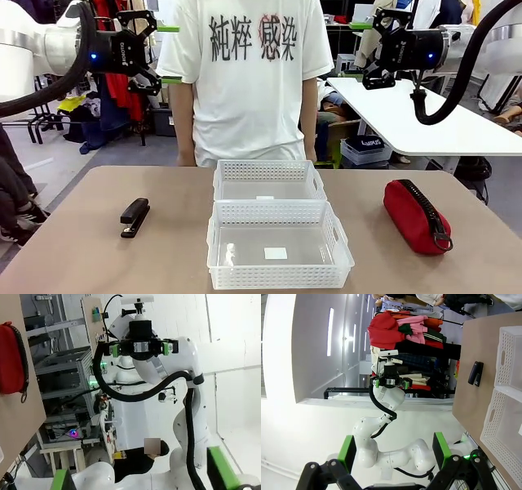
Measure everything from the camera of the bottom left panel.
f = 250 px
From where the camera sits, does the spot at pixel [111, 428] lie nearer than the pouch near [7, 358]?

Nope.

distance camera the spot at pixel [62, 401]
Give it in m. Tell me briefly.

Depth: 2.71 metres.

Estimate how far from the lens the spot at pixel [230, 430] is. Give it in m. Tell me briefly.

That's 4.58 metres.

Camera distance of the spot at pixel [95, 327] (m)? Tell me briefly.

2.45 metres or so.

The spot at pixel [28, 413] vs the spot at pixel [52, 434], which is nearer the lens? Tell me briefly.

Should be the spot at pixel [28, 413].

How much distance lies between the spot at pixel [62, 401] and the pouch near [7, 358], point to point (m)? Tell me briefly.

Just about 2.10 metres.

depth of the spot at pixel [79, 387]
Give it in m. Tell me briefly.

The spot at pixel [79, 387] sits about 2.47 metres away.

